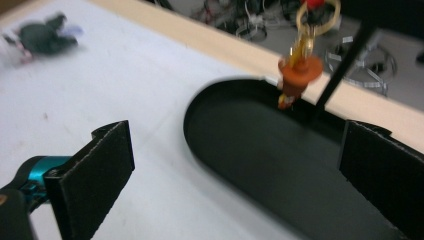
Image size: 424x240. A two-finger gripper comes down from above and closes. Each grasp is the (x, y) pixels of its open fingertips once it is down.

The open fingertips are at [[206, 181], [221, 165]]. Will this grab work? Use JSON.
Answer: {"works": false, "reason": "slips"}

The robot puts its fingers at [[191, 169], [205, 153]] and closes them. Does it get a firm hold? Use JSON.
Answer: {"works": true}

